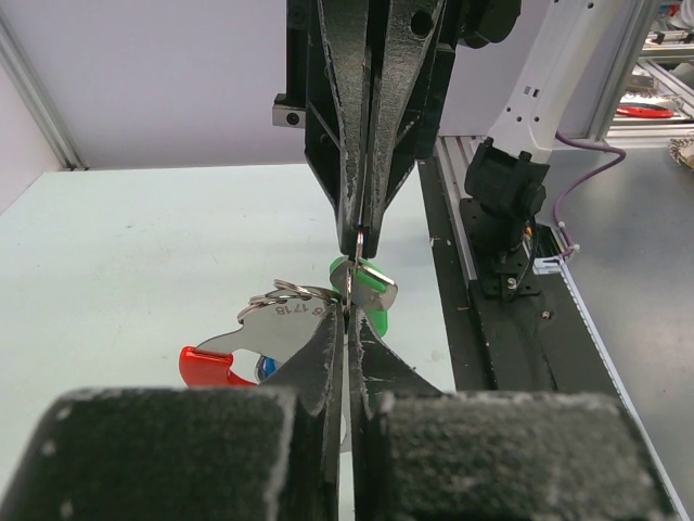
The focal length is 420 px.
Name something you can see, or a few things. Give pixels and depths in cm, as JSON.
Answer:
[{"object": "red segment", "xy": [208, 366], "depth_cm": 18.0}, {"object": "green key", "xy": [374, 302], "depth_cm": 16.1}]

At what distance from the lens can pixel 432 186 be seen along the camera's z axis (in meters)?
0.715

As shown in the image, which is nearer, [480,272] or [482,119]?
[480,272]

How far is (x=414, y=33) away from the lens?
0.149 m

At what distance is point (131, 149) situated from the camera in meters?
0.841

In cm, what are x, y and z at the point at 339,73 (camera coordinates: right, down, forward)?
(-0.4, -6.5, 14.5)

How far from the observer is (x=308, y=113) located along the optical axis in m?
0.184

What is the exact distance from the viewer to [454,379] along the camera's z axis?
450 millimetres

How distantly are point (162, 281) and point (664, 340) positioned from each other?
24.10 inches

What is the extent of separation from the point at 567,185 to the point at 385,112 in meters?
0.640

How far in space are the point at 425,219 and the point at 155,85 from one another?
1.774 ft

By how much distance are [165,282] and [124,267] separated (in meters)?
0.077

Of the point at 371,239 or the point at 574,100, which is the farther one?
the point at 574,100

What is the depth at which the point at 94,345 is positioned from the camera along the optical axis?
0.497 metres

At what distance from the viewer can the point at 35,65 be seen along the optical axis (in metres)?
0.736

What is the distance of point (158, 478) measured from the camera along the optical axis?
0.031 meters

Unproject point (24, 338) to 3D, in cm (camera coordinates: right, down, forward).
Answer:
(-39.6, 9.0, 50.9)

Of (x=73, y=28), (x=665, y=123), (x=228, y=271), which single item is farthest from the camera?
(x=665, y=123)
